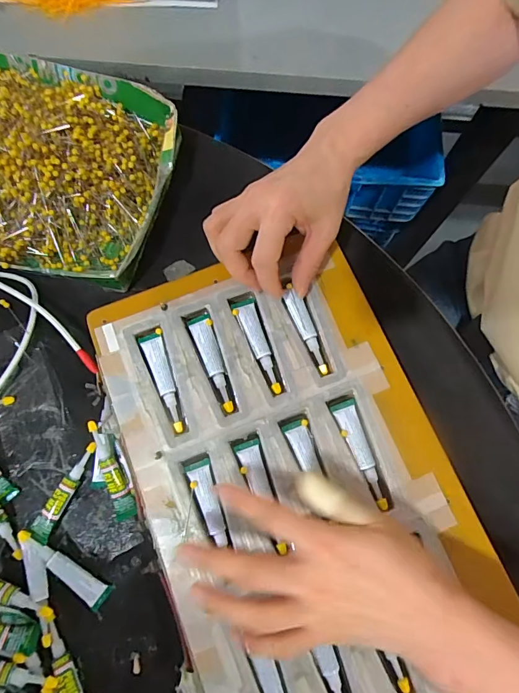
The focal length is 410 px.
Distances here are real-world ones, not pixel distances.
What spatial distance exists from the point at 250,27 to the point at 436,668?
0.61 meters

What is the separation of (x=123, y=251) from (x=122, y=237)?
15 mm

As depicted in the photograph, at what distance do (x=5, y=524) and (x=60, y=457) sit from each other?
0.06 metres

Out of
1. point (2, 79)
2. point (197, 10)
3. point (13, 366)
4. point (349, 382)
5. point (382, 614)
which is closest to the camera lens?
point (382, 614)

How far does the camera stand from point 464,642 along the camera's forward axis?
225 millimetres

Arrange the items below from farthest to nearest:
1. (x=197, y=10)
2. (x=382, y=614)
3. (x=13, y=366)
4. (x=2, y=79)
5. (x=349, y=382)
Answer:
1. (x=197, y=10)
2. (x=2, y=79)
3. (x=13, y=366)
4. (x=349, y=382)
5. (x=382, y=614)

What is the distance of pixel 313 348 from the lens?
13.61 inches

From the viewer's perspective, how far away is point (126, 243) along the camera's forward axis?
405 millimetres

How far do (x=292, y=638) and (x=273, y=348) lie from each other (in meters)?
0.20

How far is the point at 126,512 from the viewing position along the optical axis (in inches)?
13.45

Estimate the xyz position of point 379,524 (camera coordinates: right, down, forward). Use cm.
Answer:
(7.7, 11.3, 26.2)

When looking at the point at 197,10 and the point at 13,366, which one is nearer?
the point at 13,366

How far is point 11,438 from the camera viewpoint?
14.23 inches

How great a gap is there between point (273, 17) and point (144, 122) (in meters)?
0.21

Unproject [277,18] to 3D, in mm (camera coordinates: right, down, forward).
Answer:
(21, -384, 483)

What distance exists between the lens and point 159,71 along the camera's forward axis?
471mm

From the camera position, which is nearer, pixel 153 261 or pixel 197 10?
pixel 153 261

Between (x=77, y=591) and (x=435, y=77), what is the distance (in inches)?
19.03

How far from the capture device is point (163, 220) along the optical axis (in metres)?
0.42

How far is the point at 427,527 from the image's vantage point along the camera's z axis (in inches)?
12.12

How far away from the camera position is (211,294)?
1.161 ft

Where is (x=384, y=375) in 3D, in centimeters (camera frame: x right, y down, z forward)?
(10.3, 2.4, 33.9)

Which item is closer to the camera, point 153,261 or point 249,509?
point 249,509
